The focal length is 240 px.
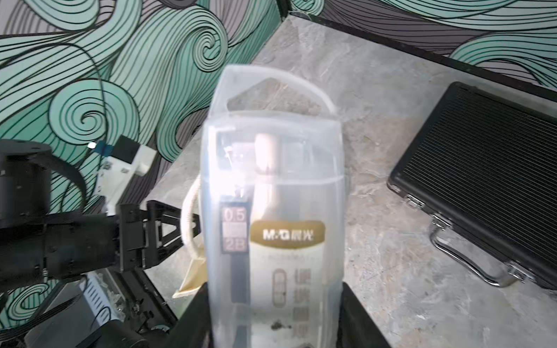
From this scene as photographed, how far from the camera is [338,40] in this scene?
593 mm

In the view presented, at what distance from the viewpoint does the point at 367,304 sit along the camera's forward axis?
1.321 feet

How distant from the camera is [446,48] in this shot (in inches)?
19.70

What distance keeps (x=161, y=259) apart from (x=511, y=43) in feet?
2.14

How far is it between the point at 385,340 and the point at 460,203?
38.3 cm

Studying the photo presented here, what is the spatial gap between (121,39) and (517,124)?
2.312 feet

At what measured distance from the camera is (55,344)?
1.636 feet

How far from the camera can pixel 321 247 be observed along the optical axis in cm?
7.6

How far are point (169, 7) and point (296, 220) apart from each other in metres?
0.58

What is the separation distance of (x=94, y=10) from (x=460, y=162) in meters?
0.66

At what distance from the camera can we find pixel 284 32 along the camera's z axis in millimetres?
645

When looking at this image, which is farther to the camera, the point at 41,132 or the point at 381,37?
the point at 381,37

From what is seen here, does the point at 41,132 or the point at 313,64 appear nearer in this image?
the point at 41,132

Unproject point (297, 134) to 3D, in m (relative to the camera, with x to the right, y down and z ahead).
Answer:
(0.006, -0.011, 0.072)

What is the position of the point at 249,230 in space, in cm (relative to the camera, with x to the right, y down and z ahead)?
(-0.9, 1.6, 7.3)

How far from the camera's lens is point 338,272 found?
0.268 feet

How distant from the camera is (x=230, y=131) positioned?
2.78 inches

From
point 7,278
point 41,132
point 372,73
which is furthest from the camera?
point 372,73

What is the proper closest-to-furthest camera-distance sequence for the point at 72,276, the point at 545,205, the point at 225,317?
the point at 225,317 < the point at 72,276 < the point at 545,205

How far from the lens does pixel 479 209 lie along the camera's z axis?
360 millimetres

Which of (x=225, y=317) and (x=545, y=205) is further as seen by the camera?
(x=545, y=205)

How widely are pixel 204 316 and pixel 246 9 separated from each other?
2.337 feet

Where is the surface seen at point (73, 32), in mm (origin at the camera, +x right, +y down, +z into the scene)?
(-349, -224, 377)
